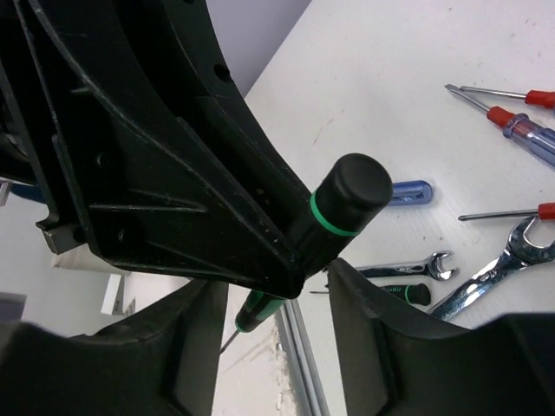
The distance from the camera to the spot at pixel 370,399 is 0.08 metres.
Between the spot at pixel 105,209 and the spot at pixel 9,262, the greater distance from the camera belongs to the spot at pixel 9,262.
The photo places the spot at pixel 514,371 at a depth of 0.04 metres.
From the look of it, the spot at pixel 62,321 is 1.94 metres from the camera.
